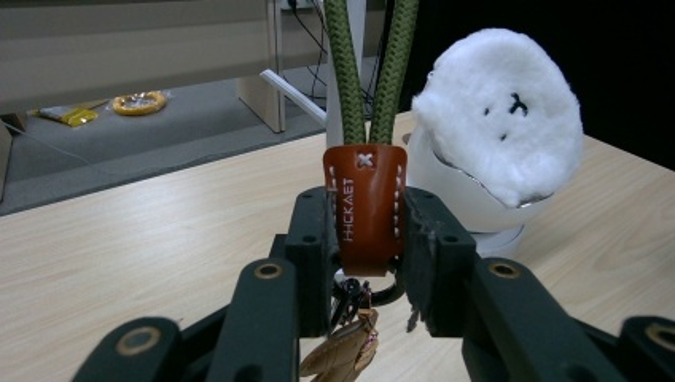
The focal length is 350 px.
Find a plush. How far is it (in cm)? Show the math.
Location: (495, 105)
Edges: (441, 54), (567, 180)
Size in the image = √((567 − 441)² + (180 − 54)²) = 178 px
Real size ≈ 14.8 cm
Depth = focal length × real size ÷ size in the image = 350 × 14.8 ÷ 178 = 29.1 cm
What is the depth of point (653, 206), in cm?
40.2
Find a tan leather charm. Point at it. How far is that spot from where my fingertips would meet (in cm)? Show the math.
Where the fingertips would meet: pixel (367, 214), depth ≈ 11.4 cm
Tan leather charm: pixel (363, 167), depth ≈ 9.7 cm
Forward = object depth − fingertip depth = 9.7 − 11.4 = -1.7 cm
Right of the fingertips ≈ -0.2 cm
Down from the fingertips ≈ -1.4 cm
Total distance = √(forward² + right² + down²) = √((-1.7)² + (-0.2)² + (-1.4)²) = 2.2 cm
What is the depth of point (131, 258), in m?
0.30
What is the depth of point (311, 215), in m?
0.09
